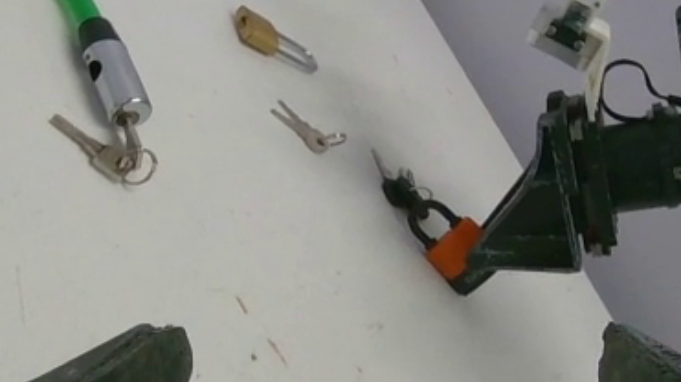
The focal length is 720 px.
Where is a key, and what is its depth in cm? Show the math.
Pixel: (111, 160)
Edge pixels: (53, 126), (128, 171)
Span in the image = √((128 − 53)² + (171 − 126)²) = 87 px
Actual span ≈ 3.8 cm
Depth = focal length × actual span ÷ span in the image = 720 × 3.8 ÷ 87 = 31.4 cm
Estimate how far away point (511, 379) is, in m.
0.510
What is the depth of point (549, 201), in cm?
44.8
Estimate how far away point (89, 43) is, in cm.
34.8
